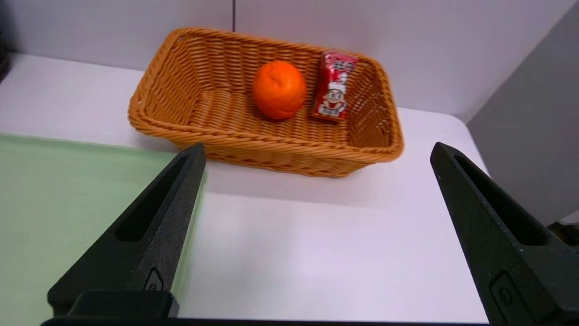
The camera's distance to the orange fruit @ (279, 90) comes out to 0.36 m.
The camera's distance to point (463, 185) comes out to 0.09 m.
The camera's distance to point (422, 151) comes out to 0.45 m.
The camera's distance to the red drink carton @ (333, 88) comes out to 0.38 m.
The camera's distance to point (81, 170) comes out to 0.34 m.
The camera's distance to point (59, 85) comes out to 0.41 m.
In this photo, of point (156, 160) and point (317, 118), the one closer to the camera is point (156, 160).
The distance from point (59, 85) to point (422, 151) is 0.54 m.
